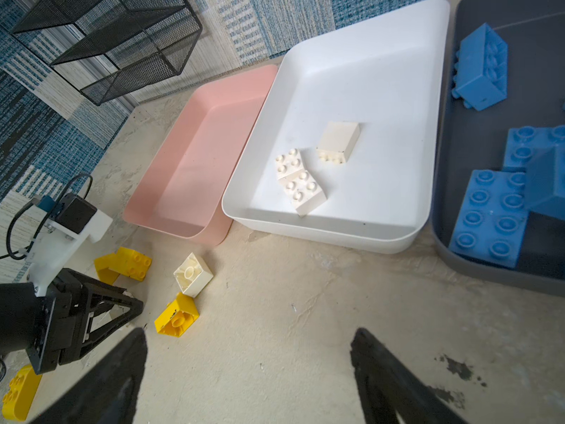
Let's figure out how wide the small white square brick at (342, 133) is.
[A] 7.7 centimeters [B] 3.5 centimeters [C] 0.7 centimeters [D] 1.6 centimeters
[B]
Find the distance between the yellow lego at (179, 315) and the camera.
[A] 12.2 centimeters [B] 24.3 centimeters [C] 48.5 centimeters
[B]
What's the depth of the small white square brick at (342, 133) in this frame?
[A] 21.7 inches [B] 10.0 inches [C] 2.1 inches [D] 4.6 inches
[B]
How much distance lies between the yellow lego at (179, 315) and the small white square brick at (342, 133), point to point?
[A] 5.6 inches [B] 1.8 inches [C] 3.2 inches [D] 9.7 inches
[D]
